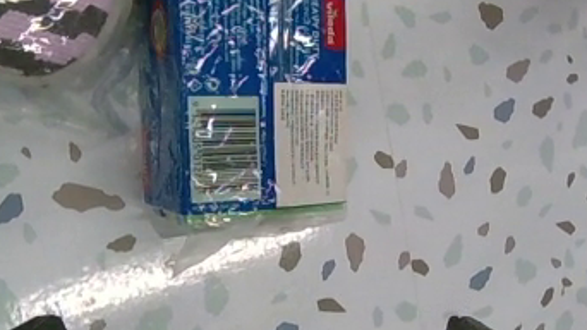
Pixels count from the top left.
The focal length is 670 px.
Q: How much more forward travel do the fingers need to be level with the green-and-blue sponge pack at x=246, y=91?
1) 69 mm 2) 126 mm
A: 2)
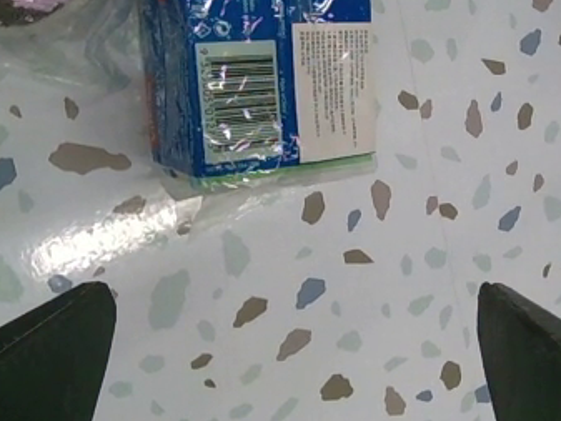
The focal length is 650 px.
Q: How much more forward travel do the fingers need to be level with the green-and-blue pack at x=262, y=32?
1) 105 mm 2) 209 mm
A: 1)
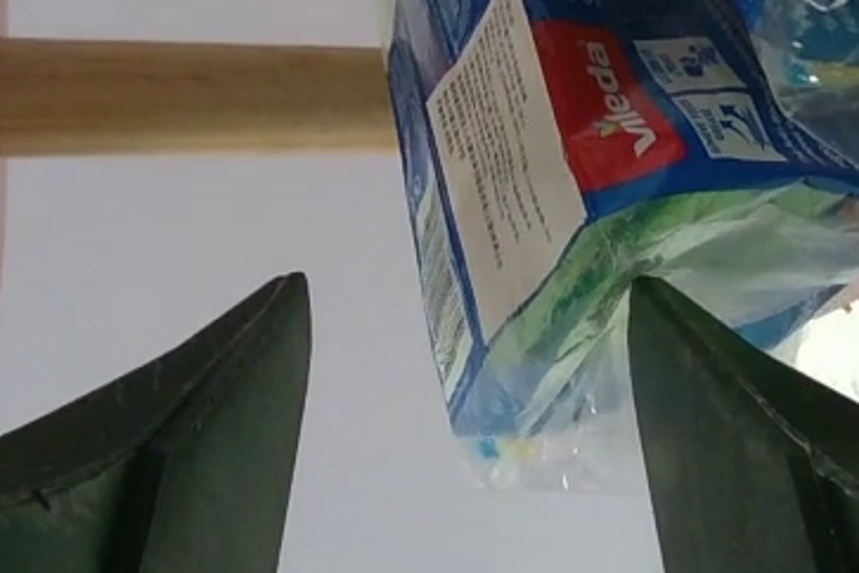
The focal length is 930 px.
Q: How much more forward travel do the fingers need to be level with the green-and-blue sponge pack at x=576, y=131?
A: 6 mm
